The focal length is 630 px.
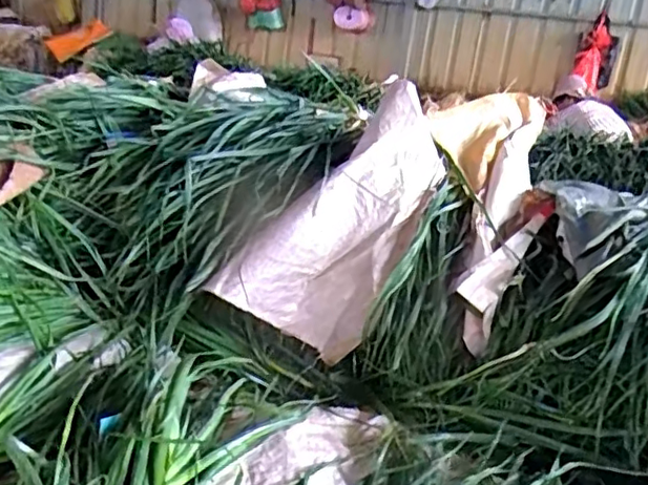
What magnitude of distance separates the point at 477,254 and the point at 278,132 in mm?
451

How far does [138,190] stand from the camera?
1.125 meters

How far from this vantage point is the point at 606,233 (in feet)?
3.273

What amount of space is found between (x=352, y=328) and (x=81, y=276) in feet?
1.521

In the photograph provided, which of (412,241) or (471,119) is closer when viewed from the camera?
(412,241)

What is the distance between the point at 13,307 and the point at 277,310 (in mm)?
394

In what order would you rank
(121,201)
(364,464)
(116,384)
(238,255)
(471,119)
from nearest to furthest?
1. (364,464)
2. (116,384)
3. (238,255)
4. (121,201)
5. (471,119)

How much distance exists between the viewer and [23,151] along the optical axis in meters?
1.078

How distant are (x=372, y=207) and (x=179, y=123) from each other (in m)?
0.446

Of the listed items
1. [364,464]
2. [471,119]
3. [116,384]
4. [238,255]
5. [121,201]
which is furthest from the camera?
[471,119]

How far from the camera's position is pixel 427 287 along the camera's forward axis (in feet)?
3.341

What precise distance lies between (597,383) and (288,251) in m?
0.503

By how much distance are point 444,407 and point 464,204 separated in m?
0.388

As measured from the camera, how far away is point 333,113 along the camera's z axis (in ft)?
4.573

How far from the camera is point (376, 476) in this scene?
0.702m

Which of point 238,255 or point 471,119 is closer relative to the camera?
point 238,255

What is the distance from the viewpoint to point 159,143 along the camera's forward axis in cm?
114.4

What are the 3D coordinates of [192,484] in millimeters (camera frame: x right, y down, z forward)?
(-131, 241, 635)

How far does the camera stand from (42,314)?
0.958m

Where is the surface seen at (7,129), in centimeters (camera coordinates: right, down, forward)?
(-52.9, -18.9, 106.2)

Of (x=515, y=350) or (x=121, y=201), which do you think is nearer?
(x=515, y=350)

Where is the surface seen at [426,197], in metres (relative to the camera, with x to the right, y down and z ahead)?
(0.183, -0.079, 1.110)

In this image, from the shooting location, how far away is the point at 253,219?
41.83 inches
